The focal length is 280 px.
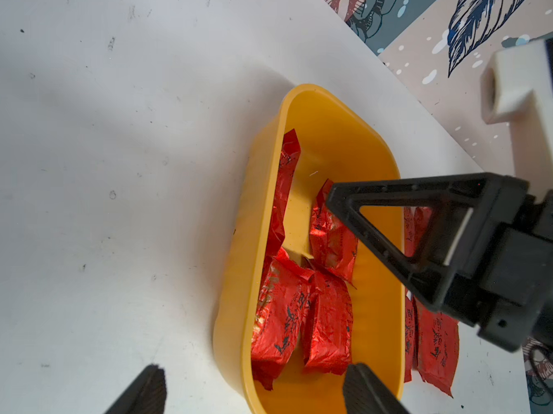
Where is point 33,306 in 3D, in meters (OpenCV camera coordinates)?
(-0.136, 0.052, 0.144)

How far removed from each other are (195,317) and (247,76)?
0.219m

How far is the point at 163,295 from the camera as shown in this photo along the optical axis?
7.43 inches

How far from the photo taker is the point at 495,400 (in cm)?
48.7

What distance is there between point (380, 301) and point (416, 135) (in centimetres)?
34.9

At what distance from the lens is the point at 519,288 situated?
0.117 m

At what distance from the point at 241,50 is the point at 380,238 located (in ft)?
0.751

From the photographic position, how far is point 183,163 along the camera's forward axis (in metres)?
0.219

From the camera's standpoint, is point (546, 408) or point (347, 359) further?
point (546, 408)

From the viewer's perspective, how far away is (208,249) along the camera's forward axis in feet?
0.713

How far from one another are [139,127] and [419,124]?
0.493 meters

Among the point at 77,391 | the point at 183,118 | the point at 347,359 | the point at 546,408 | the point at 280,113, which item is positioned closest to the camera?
the point at 77,391

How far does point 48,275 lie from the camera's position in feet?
0.496

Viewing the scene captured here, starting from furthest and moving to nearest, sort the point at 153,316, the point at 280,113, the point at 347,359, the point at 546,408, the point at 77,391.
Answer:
the point at 546,408 → the point at 347,359 → the point at 280,113 → the point at 153,316 → the point at 77,391

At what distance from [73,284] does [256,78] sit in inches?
9.40

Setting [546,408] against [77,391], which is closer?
[77,391]

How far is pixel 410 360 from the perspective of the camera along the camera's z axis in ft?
1.111

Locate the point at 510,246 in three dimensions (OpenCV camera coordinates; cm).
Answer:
(9.6, 1.6, 12.1)

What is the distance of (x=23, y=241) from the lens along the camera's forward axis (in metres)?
0.148

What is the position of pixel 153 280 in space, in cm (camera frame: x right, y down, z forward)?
(-8.7, 4.8, 18.6)

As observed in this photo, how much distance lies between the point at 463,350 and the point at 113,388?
504 millimetres

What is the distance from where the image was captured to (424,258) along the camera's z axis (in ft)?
0.470

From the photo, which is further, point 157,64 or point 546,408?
point 546,408
